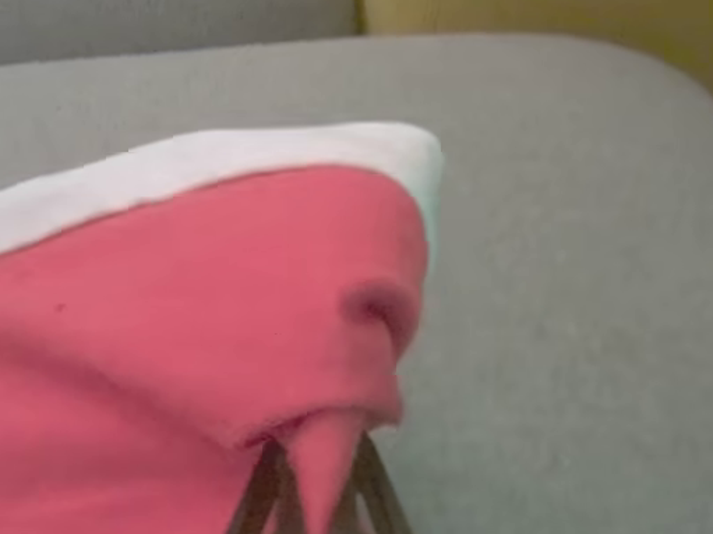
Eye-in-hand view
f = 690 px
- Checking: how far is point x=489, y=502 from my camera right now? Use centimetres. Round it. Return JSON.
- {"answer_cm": 19}
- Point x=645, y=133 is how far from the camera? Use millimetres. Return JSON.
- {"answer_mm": 315}
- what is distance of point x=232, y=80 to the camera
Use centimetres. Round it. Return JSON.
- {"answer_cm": 32}
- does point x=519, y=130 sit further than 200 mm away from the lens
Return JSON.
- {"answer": true}
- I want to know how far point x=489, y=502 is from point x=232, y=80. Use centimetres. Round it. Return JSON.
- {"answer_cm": 22}
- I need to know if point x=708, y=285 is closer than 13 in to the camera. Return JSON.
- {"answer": true}
